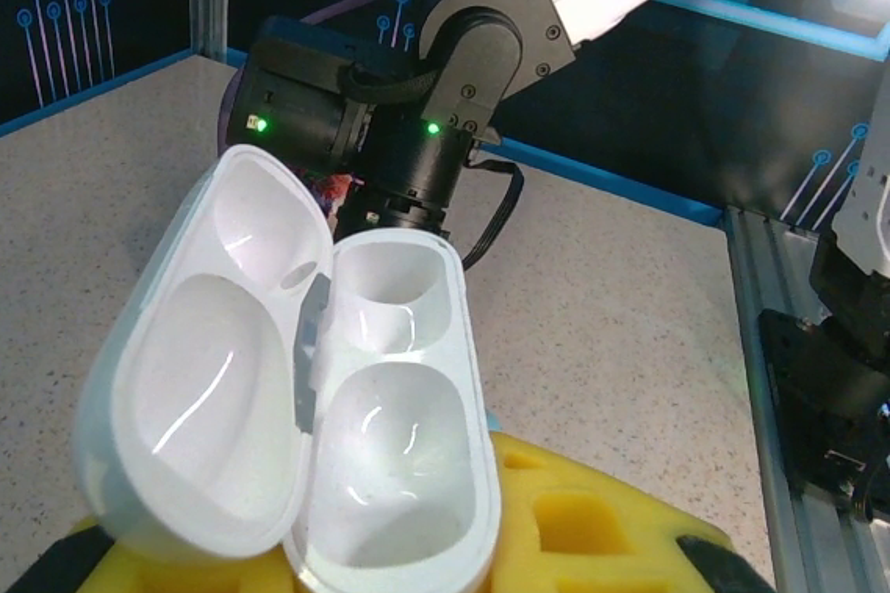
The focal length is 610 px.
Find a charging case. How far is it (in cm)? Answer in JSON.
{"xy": [283, 385], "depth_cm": 6.7}
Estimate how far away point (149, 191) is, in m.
0.554
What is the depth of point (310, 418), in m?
0.066
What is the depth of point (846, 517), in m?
0.395
